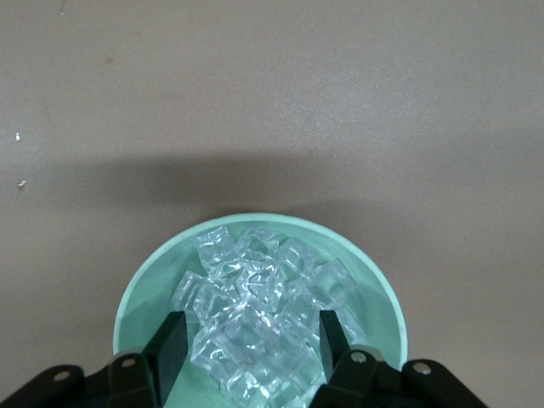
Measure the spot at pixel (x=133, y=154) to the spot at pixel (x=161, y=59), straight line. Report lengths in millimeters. It's about 55 millimeters.
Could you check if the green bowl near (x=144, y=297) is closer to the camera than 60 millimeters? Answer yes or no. no
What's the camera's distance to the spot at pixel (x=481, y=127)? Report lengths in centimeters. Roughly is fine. Maybe 18 centimeters.
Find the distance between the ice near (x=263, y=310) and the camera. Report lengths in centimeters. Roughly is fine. I'd say 18 centimeters.
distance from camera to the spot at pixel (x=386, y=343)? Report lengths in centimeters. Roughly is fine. Depth: 16 centimeters.
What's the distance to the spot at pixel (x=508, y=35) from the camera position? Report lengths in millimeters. 175 millimeters from the camera.
